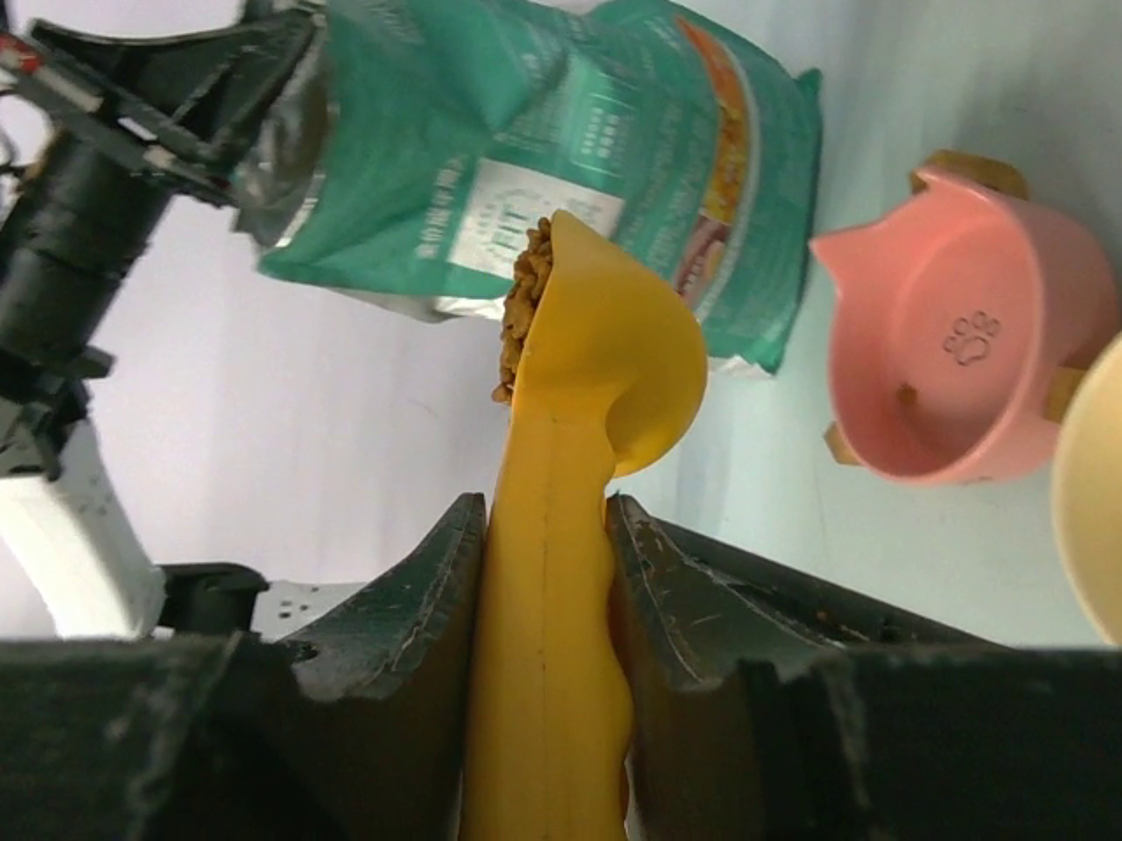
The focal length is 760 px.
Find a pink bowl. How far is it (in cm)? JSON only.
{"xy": [977, 305], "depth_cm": 32.7}
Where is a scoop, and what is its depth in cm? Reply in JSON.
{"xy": [610, 375], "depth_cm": 17.3}
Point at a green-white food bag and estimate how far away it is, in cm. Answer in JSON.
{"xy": [518, 109], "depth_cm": 31.3}
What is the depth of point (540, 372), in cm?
16.7
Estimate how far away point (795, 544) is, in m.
0.49
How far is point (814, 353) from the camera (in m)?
0.49
